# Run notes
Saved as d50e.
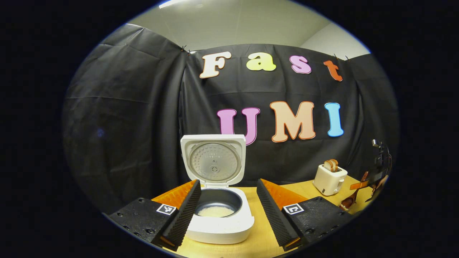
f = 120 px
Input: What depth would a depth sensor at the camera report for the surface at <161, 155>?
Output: Roughly 0.659 meters
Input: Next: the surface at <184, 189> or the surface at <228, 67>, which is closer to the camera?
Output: The surface at <184, 189>
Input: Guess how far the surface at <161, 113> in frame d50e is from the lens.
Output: Roughly 0.691 meters
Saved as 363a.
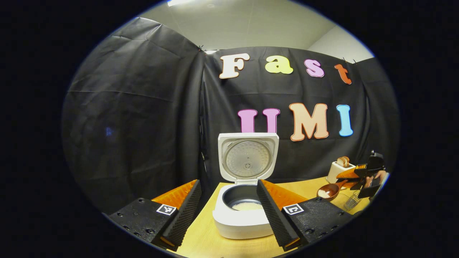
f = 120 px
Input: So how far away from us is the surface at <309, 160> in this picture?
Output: Roughly 0.678 meters
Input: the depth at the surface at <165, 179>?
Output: Roughly 0.519 meters
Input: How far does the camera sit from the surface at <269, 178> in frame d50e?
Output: Roughly 0.741 meters
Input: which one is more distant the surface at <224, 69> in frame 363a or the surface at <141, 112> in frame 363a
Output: The surface at <224, 69> in frame 363a
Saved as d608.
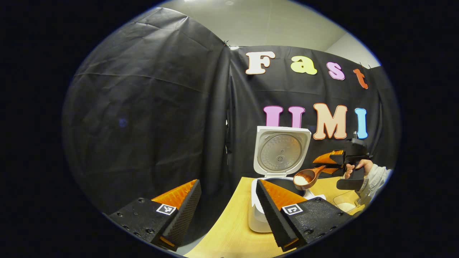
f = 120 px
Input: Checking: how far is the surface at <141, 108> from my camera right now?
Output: Roughly 0.309 meters
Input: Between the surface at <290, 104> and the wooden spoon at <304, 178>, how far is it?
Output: Roughly 0.624 meters
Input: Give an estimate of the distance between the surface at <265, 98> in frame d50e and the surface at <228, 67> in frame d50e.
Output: Roughly 0.429 meters
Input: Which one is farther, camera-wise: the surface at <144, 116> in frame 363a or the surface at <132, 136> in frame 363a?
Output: The surface at <144, 116> in frame 363a
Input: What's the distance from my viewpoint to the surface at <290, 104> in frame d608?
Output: Roughly 0.744 meters
